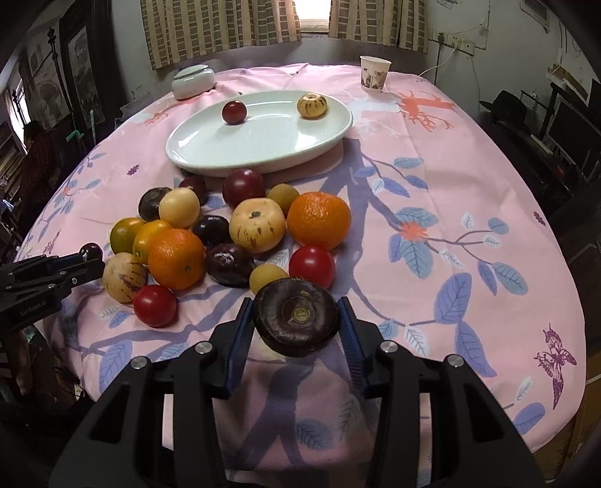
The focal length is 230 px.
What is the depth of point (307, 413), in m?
0.09
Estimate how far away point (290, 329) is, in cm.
10.0
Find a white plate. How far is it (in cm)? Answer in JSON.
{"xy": [274, 139], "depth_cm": 27.9}
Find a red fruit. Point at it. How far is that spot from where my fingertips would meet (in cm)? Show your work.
Where the fingertips would meet: at (299, 309), depth: about 12.9 cm
Red fruit: at (311, 263), depth: about 14.4 cm
Ahead = object depth - fingertip depth = 14.4 - 12.9 = 1.5 cm
Right of the fingertips: about 0.8 cm
Down from the fingertips: about -2.5 cm
Straight-line distance = sqrt(ahead^2 + right^2 + down^2) = sqrt(1.5^2 + 0.8^2 + (-2.5)^2) = 3.0 cm
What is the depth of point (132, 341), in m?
0.12
